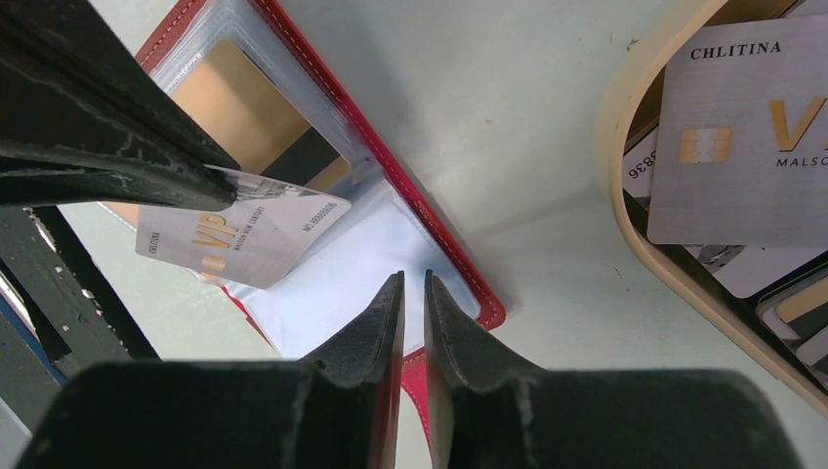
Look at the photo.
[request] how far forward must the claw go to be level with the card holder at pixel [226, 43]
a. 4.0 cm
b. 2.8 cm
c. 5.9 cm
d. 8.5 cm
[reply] a.
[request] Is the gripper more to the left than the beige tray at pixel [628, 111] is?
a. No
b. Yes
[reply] b.
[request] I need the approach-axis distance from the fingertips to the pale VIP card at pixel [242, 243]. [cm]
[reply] 0.9 cm
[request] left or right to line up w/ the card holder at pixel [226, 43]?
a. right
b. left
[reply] b.
